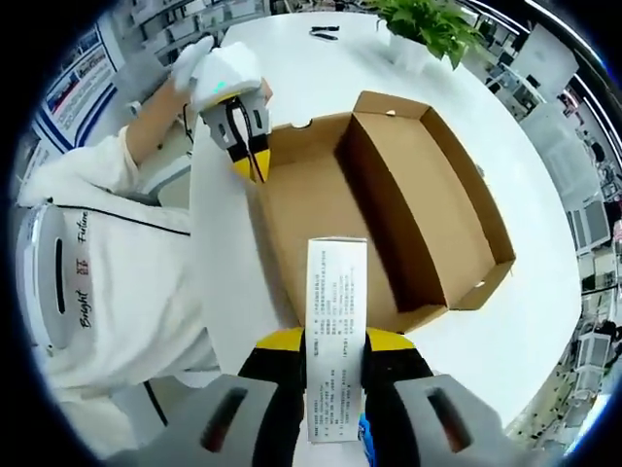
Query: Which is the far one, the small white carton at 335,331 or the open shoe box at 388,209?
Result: The open shoe box
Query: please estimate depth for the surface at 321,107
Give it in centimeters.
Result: 37.7 cm
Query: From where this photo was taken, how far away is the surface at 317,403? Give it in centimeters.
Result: 7.8 cm
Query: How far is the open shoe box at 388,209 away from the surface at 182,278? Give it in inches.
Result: 12.8 in
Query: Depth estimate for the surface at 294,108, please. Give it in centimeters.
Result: 37.1 cm
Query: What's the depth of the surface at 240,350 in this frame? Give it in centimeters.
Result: 24.0 cm
